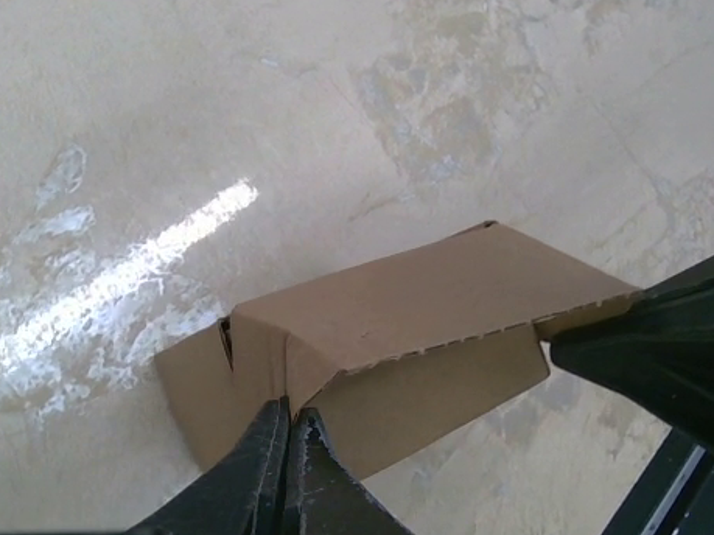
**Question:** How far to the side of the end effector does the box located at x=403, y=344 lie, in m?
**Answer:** right: 0.027 metres

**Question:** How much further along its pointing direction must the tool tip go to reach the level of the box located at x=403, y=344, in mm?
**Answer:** 10 millimetres

